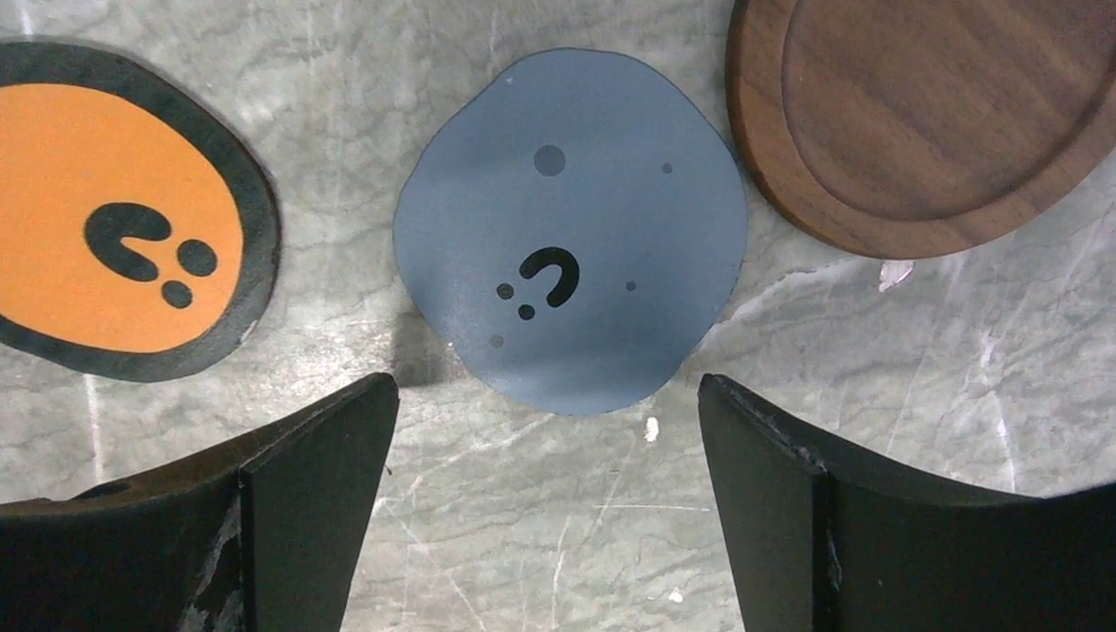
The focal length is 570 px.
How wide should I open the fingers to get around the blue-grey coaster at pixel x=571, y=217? roughly 8.4cm
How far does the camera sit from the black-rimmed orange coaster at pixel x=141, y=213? roughly 13.5cm
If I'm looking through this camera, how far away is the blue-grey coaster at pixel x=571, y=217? roughly 13.5cm
